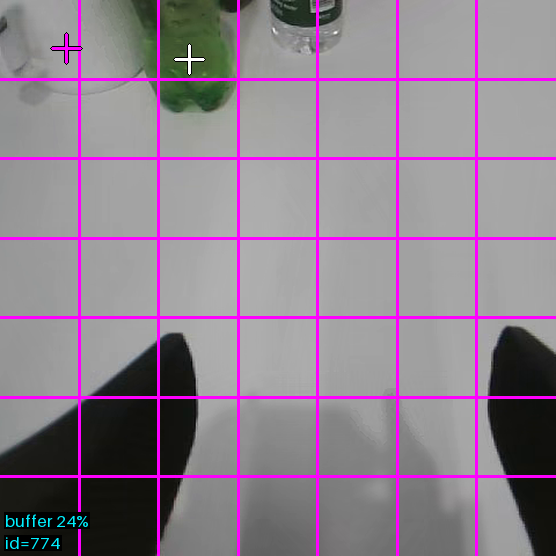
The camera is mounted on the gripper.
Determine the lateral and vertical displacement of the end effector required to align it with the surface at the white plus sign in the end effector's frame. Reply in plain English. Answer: 0.095 m to the left and 0.037 m up should do it.
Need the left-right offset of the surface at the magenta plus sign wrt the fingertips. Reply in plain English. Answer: Close to 0.176 m to the left.
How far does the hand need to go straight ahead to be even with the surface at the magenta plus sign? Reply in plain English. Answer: Approx. 0.300 m.
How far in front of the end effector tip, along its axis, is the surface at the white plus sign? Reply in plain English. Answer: About 0.288 m along the axis.
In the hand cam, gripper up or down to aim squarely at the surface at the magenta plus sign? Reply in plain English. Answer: Camera frame says up.
